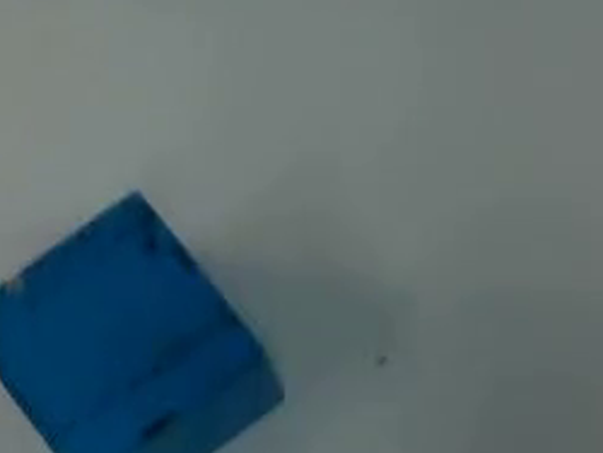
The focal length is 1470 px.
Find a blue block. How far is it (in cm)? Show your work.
Position in the image: (112, 338)
Edges: (34, 422), (214, 288)
Apparent size = √((214 − 34)² + (422 − 288)²) = 224 px
Actual size ≈ 4.8 cm
Depth = focal length × actual size / apparent size = 1470 × 4.8 / 224 = 31.5 cm
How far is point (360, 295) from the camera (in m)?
0.36
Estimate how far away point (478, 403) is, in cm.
35.4
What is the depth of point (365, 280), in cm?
36.5
